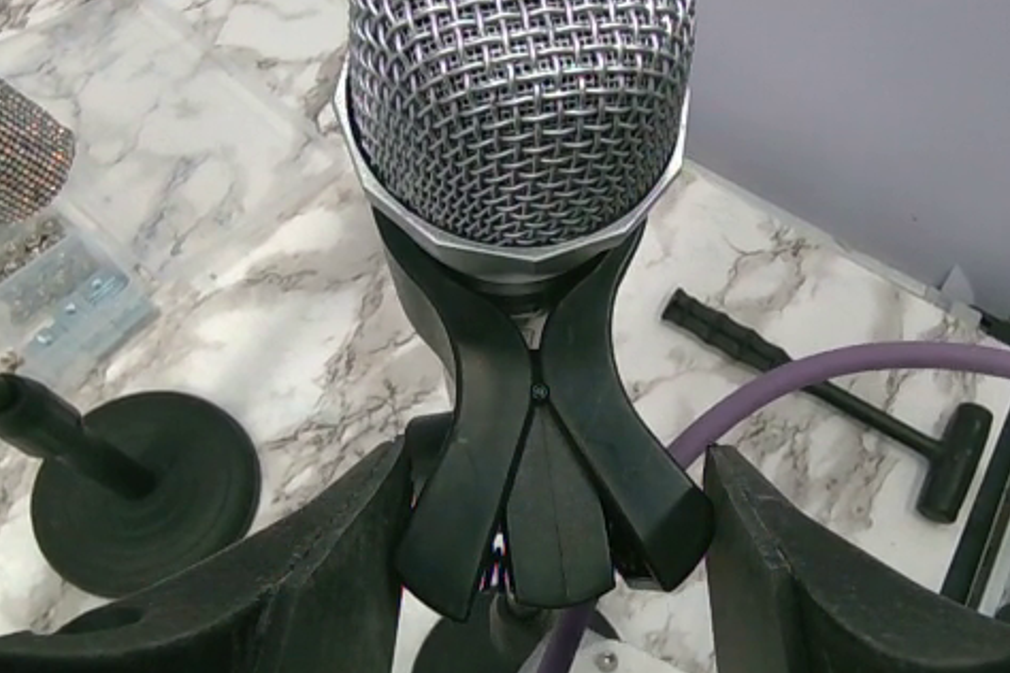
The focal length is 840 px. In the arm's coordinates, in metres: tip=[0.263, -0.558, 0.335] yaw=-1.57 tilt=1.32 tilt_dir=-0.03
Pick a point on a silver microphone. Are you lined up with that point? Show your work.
Silver microphone: pixel (514, 86)
Going straight down, the gripper lands at: (562, 466)
Error right in the picture: about -0.011 m
Error up in the picture: about 0.023 m
Picture right, in the arm's axes = (cos(yaw), sin(yaw)) = (cos(-1.57), sin(-1.57)) = (0.001, -1.000)
Picture up, in the arm's axes = (-sin(yaw), cos(yaw)) = (1.000, 0.001)
Move = error right * picture right + error up * picture up = -0.011 * (0.001, -1.000) + 0.023 * (1.000, 0.001) = (0.023, 0.011) m
New position = tip + move = (0.263, -0.558) + (0.023, 0.011) = (0.286, -0.547) m
Distance to move = sqrt(0.023^2 + 0.011^2) = 0.025 m
Lined up (within 0.02 m)? 0.025 >= 0.02, so no
